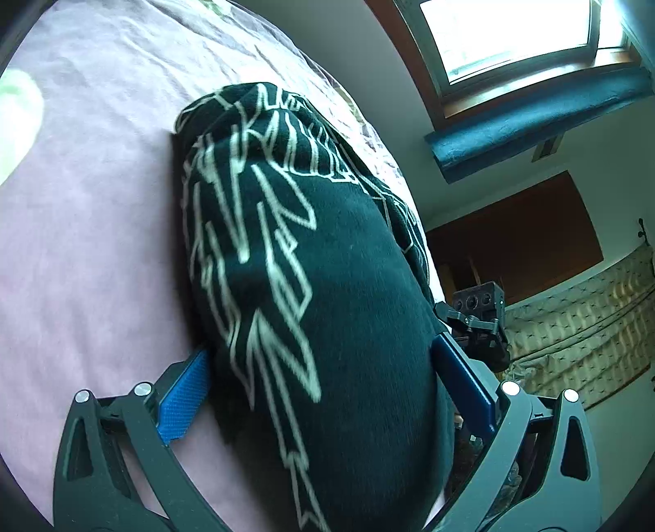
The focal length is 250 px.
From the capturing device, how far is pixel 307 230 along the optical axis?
0.089 m

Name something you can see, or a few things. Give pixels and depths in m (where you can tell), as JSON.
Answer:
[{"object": "dark green garment", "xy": [348, 286], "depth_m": 0.083}, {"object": "blue rolled cushion", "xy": [532, 118]}, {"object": "patterned quilt", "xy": [594, 318]}, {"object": "bright window", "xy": [511, 32]}, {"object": "pink bed sheet", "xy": [90, 245]}]

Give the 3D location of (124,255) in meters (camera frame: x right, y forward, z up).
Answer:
(-0.082, 0.078, 0.004)

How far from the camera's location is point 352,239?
0.094 meters

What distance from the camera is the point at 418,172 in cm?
122.0

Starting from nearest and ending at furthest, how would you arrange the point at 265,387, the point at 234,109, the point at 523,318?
the point at 265,387 < the point at 234,109 < the point at 523,318

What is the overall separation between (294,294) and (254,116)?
0.082 metres

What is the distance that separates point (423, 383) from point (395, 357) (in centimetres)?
1.9

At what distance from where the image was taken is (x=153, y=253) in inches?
3.60

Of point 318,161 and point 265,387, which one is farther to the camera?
point 318,161

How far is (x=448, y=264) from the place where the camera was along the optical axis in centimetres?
175.9

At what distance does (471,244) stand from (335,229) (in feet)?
7.221

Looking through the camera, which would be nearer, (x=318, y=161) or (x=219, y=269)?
(x=219, y=269)

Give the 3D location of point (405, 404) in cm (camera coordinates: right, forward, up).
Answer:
(2.8, 7.5, -4.9)

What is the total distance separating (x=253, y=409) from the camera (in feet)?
0.252

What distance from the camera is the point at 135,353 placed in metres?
0.070

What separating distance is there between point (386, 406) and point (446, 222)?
2317mm

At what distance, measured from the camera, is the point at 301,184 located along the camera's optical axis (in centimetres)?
9.6
